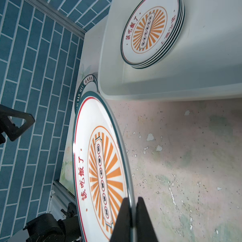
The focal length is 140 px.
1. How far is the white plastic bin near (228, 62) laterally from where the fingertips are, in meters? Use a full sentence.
The left/right displacement of the white plastic bin near (228, 62) relative to the tool tip is 0.172 meters to the right.
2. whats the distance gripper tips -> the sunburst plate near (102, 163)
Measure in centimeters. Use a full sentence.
Measured at the fingertips, my distance to the sunburst plate near (102, 163) is 7.7 centimeters.
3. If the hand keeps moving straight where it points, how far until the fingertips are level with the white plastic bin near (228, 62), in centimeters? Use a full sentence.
Along the tool axis, the white plastic bin near (228, 62) sits beyond the tool tip by 19.5 centimeters.
